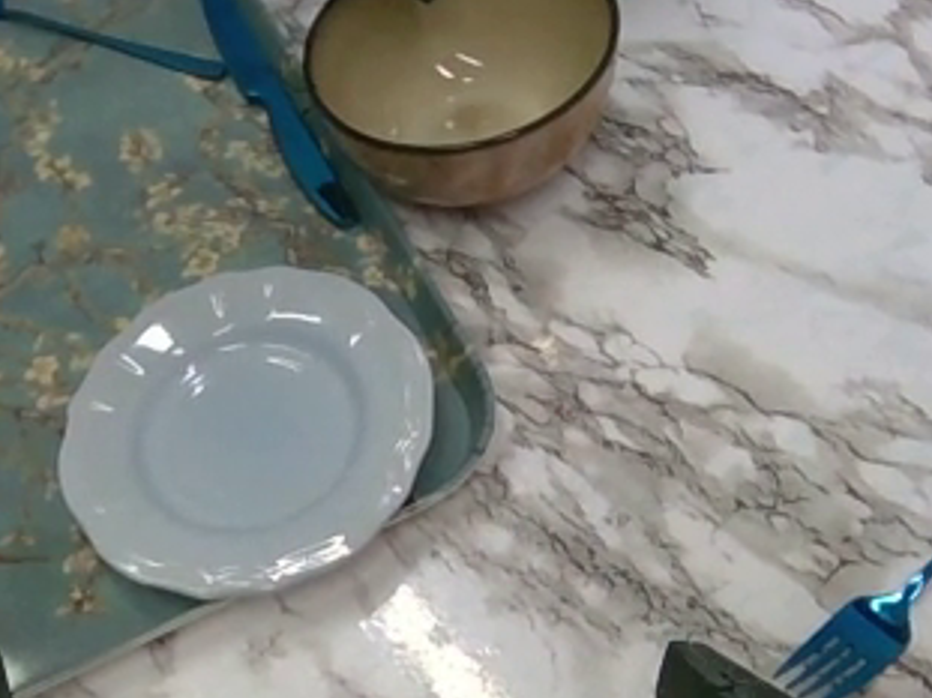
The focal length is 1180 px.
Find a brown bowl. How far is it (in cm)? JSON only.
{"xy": [466, 64], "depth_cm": 53.3}
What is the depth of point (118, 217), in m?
0.55
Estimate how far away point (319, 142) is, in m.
0.55
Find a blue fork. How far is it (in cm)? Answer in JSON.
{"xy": [858, 645], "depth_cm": 39.6}
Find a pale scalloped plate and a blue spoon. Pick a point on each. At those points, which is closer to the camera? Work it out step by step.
Pale scalloped plate: at (250, 426), depth ≈ 47.0 cm
Blue spoon: at (25, 19), depth ≈ 63.6 cm
Compare the depths: 47.0 < 63.6
Closer: pale scalloped plate
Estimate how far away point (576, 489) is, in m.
0.45
